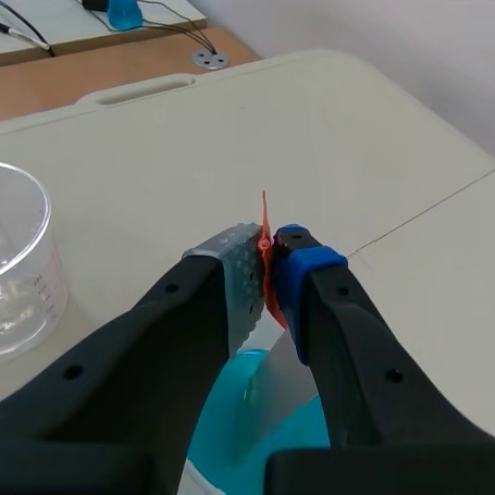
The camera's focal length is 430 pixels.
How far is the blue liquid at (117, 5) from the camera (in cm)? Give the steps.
Physical size ≈ 5.8 cm
Opposite edges: (107, 8), (136, 1)
Size in pixels = √((136 - 107)² + (8 - 1)²) = 30 px
Depth = focal length · physical size / size in pixels = 430 · 5.8 / 30 = 83.1 cm
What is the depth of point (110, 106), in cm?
39.5
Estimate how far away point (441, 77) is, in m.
0.619
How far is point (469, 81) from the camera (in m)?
0.589
